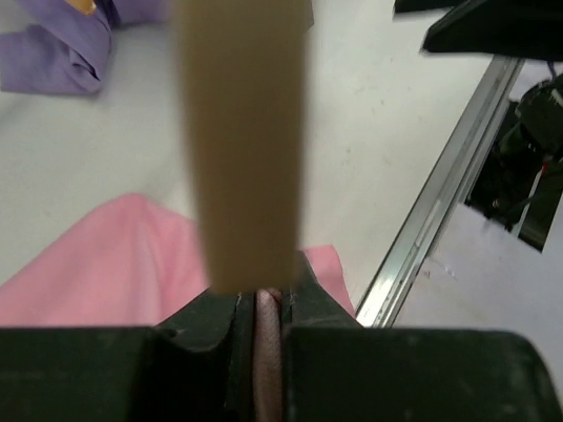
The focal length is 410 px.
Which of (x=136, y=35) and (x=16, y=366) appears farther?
(x=136, y=35)

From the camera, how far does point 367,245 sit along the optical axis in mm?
493

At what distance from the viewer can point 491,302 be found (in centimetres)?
47.9

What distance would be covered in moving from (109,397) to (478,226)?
1.814 feet

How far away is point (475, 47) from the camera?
8.23 inches

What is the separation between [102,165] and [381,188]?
0.346 metres

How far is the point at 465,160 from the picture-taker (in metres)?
0.557

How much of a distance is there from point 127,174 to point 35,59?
197 millimetres

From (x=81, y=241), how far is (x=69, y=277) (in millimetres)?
41

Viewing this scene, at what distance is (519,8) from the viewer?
194mm

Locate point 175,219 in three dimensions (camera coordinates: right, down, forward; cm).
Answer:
(-12.2, 1.0, 48.0)

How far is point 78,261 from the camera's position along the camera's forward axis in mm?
450

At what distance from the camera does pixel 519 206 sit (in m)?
0.535

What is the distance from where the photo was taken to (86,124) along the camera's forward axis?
0.520 metres

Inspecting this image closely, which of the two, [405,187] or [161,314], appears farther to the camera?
[405,187]

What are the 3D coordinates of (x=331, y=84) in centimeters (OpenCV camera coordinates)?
(7.1, -18.0, 58.6)

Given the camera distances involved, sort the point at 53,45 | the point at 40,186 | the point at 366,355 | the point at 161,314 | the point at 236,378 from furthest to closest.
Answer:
the point at 53,45 > the point at 40,186 > the point at 161,314 > the point at 236,378 > the point at 366,355

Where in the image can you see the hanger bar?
(241,113)
